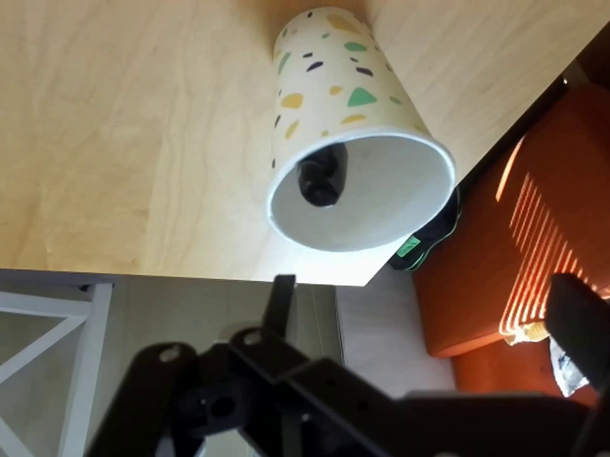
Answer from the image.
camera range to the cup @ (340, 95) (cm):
19.5
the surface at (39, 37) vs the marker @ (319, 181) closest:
marker @ (319, 181)
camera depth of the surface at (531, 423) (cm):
8.5
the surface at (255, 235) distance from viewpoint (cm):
40.8
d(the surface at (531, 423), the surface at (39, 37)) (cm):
27.1
